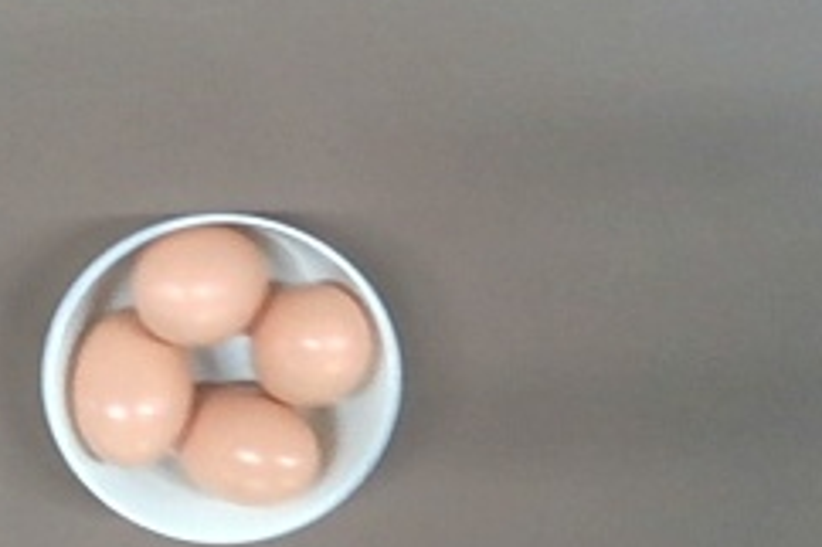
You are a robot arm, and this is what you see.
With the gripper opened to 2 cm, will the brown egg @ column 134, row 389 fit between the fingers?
nope
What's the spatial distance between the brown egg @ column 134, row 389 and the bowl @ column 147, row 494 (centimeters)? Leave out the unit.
4.6
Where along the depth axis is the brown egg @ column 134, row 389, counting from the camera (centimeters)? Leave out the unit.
44.6
